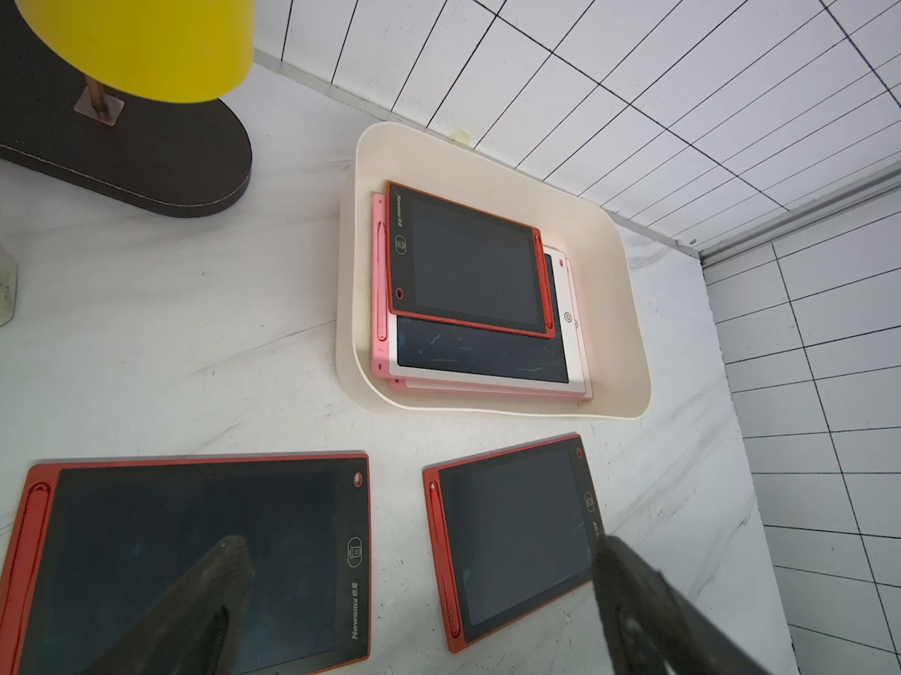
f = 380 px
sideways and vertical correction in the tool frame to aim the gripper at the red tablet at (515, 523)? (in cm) Right by 10.7 cm, down by 24.3 cm.
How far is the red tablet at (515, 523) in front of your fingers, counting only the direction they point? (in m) 0.202 m.
